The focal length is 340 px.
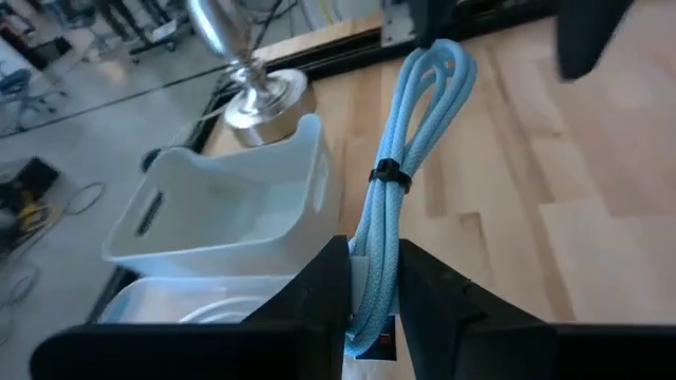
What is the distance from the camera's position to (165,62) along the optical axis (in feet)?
12.235

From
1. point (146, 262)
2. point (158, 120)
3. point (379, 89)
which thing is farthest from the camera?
point (158, 120)

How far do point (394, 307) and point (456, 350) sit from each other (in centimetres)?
3.5

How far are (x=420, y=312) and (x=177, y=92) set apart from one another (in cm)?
345.7

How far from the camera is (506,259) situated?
9.88 inches

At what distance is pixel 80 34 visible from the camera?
15.146 feet

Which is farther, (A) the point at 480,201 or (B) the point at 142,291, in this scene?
(B) the point at 142,291

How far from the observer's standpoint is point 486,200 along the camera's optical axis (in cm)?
28.8

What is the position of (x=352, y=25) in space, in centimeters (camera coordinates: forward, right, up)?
(57.6, 1.9, 28.3)

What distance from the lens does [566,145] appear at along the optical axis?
0.962 ft

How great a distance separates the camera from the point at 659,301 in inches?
8.02

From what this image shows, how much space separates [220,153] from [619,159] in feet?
1.463

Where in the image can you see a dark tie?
(386, 173)

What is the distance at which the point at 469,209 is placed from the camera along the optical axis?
28.8cm

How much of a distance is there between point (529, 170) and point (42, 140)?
14.863 feet

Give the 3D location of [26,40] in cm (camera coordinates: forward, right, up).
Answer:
(408.1, -377.9, 183.5)

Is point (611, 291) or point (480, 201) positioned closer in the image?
point (611, 291)

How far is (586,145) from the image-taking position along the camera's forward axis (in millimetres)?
286
